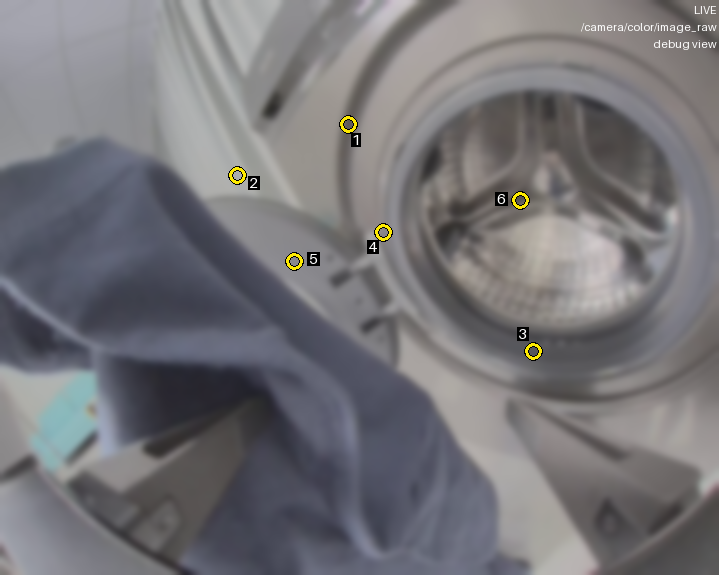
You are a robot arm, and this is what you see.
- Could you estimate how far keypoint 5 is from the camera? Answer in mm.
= 308
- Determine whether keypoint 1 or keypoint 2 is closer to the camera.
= keypoint 1
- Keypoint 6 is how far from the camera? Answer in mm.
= 413
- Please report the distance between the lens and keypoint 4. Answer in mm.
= 308
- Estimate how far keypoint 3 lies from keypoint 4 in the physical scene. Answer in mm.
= 248
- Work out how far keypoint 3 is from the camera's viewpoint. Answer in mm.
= 275
